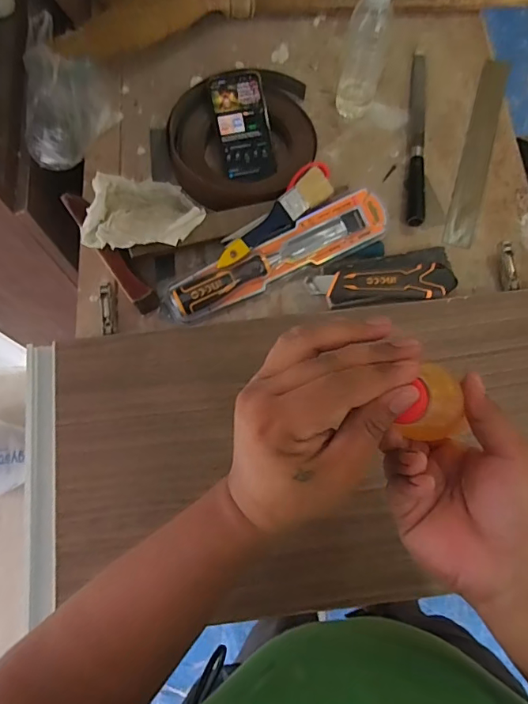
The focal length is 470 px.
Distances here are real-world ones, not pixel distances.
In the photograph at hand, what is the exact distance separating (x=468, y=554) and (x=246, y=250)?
447mm

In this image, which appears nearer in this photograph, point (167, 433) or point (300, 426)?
point (300, 426)

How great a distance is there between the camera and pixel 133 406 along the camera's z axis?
22.76 inches

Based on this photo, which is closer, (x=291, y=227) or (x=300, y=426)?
(x=300, y=426)

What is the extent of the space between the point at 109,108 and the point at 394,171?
1.443 ft

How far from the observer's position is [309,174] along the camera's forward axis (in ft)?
2.037

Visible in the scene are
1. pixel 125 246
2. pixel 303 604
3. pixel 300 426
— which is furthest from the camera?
pixel 125 246

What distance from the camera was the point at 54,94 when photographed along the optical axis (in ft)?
2.230

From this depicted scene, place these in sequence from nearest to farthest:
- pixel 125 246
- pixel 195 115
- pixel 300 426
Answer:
1. pixel 300 426
2. pixel 125 246
3. pixel 195 115

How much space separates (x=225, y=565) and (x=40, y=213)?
657 millimetres

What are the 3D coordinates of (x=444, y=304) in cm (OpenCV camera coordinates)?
(23.3, -6.2, 61.0)

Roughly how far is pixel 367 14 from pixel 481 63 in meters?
0.283

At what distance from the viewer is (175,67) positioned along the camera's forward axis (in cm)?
75.4

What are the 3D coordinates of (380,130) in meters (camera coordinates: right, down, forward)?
(0.179, -0.339, 0.725)

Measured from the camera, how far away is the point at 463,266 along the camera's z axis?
26.20 inches

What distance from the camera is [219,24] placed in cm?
76.8

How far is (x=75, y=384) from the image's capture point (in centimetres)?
57.7

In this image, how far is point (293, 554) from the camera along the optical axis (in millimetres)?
531

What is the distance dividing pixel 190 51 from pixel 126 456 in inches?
25.15

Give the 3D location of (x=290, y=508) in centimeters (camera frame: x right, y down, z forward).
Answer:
(1.4, 8.5, 25.8)

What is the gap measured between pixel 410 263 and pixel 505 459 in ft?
1.268

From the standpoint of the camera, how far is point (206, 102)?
2.272 ft

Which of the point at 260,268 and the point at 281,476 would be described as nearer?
the point at 281,476
